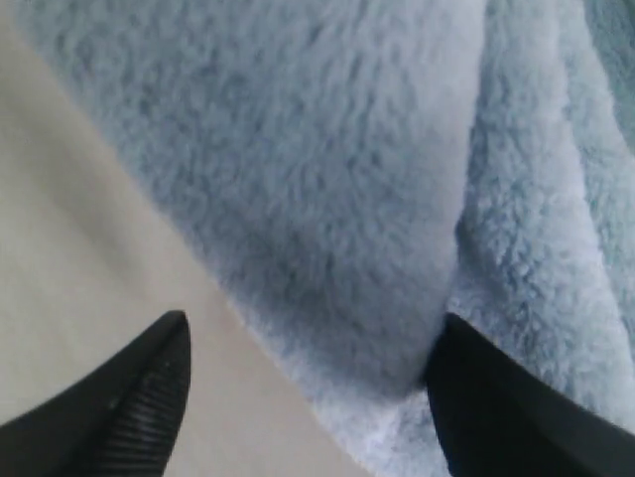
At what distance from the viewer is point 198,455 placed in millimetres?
137

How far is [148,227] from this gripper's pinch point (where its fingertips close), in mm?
55

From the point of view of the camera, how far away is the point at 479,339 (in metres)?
0.102

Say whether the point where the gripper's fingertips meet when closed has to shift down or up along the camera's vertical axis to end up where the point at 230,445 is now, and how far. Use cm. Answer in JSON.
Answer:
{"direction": "down", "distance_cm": 3.1}

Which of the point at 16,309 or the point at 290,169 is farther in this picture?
the point at 16,309

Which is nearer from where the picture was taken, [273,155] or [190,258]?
[273,155]

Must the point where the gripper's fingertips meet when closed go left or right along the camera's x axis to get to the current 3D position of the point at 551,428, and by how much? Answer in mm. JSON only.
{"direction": "right", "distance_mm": 35}

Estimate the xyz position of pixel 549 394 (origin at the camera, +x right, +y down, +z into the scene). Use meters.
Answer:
(0.039, 0.029, 0.083)

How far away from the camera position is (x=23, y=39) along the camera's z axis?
0.128 metres

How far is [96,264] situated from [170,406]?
5.0 centimetres

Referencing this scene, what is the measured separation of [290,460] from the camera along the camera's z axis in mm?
140

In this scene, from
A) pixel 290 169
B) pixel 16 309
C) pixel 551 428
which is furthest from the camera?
pixel 16 309

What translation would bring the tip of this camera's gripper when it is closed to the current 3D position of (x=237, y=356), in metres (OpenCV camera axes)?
(-0.021, 0.006, 0.017)

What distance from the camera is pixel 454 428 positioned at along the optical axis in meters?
0.102

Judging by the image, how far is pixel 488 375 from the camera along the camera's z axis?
8.8 cm

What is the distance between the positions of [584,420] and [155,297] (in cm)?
10.4

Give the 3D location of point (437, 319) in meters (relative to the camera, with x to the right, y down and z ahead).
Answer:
(0.027, 0.022, 0.109)

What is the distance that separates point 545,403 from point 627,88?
110 millimetres

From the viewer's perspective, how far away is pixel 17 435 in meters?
0.067

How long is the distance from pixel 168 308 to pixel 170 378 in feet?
0.122

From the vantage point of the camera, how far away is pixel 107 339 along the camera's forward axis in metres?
0.133

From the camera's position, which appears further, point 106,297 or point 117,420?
point 106,297

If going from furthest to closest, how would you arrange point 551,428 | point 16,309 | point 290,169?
1. point 16,309
2. point 290,169
3. point 551,428

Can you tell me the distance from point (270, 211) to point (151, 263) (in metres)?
0.050

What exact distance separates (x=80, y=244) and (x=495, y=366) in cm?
10.6

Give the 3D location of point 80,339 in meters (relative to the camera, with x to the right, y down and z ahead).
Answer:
(-0.063, 0.032, 0.132)

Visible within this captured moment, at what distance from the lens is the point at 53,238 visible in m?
0.131
